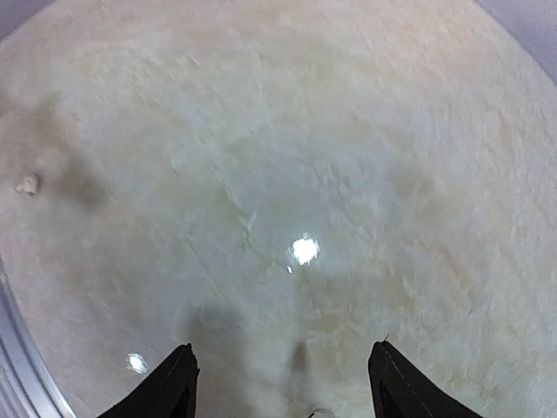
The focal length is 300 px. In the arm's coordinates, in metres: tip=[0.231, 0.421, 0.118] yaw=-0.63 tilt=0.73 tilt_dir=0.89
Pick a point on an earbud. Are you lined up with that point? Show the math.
Earbud: at (28, 184)
Going straight down, the gripper lands at: (275, 329)
Gap right in the picture ≈ -0.232 m
Gap up in the picture ≈ 0.111 m
Picture right, in the arm's axes = (cos(yaw), sin(yaw)) = (cos(-0.63), sin(-0.63)) = (0.808, -0.589)
Picture up, in the arm's axes = (-sin(yaw), cos(yaw)) = (0.589, 0.808)
Move = gap right · picture right + gap up · picture up = -0.232 · (0.808, -0.589) + 0.111 · (0.589, 0.808) = (-0.122, 0.226) m
New position = tip + move = (0.231, 0.421) + (-0.122, 0.226) = (0.109, 0.647) m
Distance to move = √((-0.122)² + 0.226²) = 0.257 m
Lined up (within 0.02 m)? 0.257 ≥ 0.02, so no
